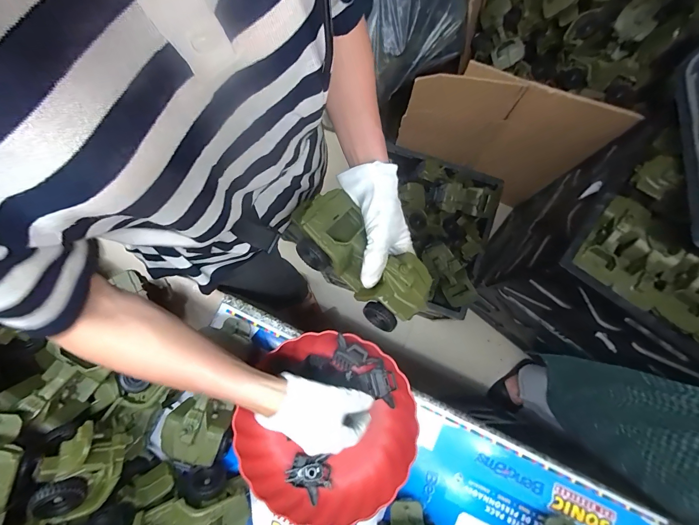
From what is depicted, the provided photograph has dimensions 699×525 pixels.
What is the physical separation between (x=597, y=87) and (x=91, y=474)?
1.145 meters

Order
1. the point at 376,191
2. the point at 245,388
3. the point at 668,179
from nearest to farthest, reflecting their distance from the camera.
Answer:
the point at 245,388
the point at 376,191
the point at 668,179

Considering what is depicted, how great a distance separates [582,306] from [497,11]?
770 millimetres

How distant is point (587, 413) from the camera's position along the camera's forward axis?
738 millimetres

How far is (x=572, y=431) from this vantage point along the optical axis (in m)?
0.822

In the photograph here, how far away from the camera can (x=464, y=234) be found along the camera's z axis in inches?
34.28

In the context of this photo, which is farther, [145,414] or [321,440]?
[145,414]

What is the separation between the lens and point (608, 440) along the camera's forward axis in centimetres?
67.4

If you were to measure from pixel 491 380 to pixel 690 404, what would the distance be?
673mm

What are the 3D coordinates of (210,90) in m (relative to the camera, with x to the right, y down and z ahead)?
(-0.085, -0.105, 0.198)

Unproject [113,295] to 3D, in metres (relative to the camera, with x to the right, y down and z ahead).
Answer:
(-0.229, 0.032, 0.316)

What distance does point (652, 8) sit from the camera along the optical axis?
0.680m

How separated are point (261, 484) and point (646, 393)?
67.8 centimetres

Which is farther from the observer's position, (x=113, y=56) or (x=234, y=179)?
(x=234, y=179)

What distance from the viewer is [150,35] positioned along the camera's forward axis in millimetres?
158

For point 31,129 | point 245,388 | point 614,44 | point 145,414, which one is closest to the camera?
point 31,129

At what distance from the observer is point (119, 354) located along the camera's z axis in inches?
11.80

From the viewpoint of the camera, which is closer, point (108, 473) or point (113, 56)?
point (113, 56)

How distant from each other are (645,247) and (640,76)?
0.398 meters

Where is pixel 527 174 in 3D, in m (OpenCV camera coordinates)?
(0.491, -0.241, 0.898)

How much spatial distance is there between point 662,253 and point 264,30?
74.5 cm

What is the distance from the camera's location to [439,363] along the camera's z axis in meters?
1.234

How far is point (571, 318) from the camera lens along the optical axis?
73.4 centimetres
